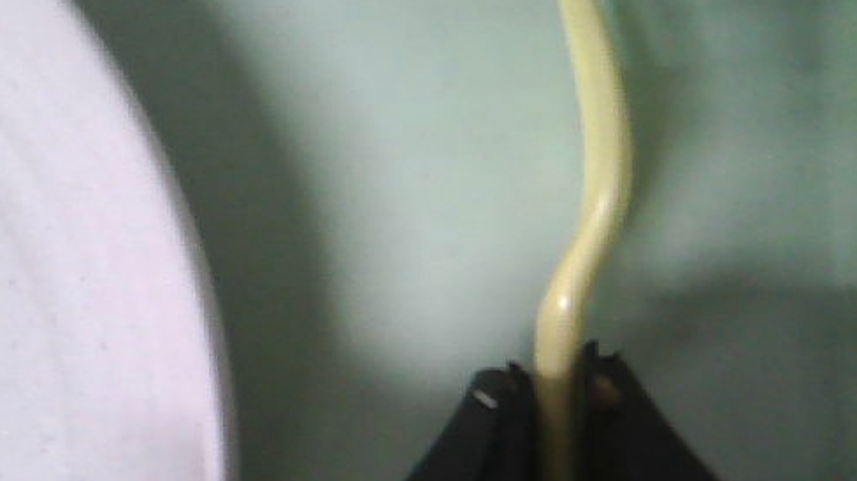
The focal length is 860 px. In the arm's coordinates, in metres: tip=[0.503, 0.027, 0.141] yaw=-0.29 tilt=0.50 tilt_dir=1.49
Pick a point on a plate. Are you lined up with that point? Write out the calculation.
Plate: pixel (108, 480)
Going straight down, the gripper lands at: (559, 433)
Offset right in the image ≈ -0.073 m
Offset up in the image ≈ -0.008 m
Image right, in the arm's axes = (cos(yaw), sin(yaw)) = (cos(-0.29), sin(-0.29)) = (0.958, -0.286)
Image up, in the arm's axes = (-sin(yaw), cos(yaw)) = (0.286, 0.958)
Move = offset right × image right + offset up × image up = -0.073 × (0.958, -0.286) + (-0.008) × (0.286, 0.958) = (-0.072, 0.013) m
Goal = tip + move = (0.503, 0.027) + (-0.072, 0.013) = (0.431, 0.040) m
Length of the move = √((-0.072)² + 0.013²) = 0.073 m
Lined up (within 0.02 m)? 0.073 ≥ 0.02, so no
